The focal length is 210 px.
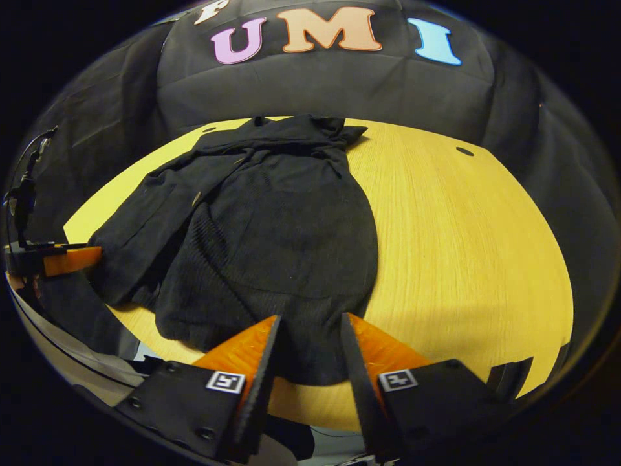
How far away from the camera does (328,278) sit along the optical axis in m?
0.188

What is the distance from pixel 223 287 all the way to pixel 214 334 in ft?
0.161

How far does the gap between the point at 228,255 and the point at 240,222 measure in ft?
0.174

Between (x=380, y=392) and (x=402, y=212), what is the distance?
0.249m

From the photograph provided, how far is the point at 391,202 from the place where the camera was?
0.277 metres

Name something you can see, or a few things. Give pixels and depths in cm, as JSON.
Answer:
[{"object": "garment", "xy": [285, 226], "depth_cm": 23.5}]

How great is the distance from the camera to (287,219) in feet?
0.795

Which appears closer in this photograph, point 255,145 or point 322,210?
point 322,210

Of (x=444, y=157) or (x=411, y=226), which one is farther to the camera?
(x=444, y=157)

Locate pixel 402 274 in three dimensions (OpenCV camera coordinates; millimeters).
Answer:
(91, 44, 194)

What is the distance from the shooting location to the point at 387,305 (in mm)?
170

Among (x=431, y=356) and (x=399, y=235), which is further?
(x=399, y=235)

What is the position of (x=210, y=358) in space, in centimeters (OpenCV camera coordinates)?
(-4.9, 6.9, 7.9)

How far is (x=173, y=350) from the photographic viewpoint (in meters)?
0.136

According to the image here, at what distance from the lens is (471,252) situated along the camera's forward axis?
21.1 cm

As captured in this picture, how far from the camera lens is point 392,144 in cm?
45.0

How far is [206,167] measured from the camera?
0.343 m

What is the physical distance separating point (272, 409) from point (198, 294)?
125mm
